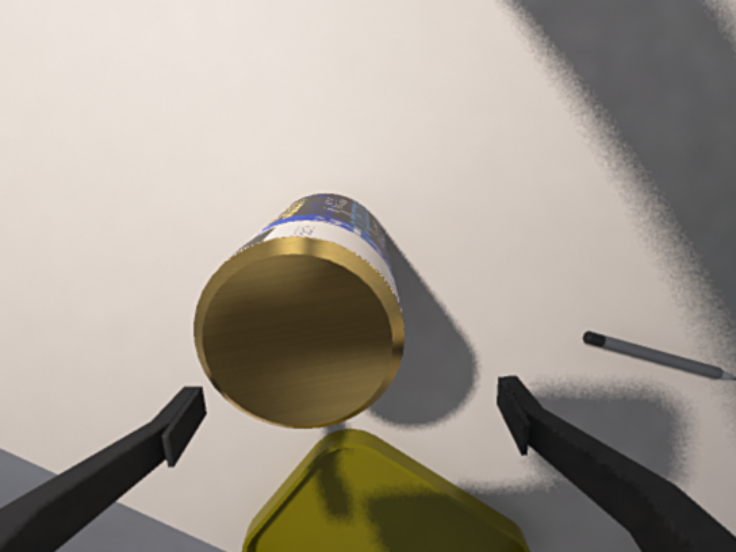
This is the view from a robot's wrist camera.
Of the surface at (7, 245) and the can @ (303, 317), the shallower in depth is the can @ (303, 317).
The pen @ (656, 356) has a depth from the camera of 26.5 cm.
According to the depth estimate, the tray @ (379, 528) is 30.8 cm from the camera.
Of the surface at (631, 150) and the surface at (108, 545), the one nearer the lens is the surface at (631, 150).
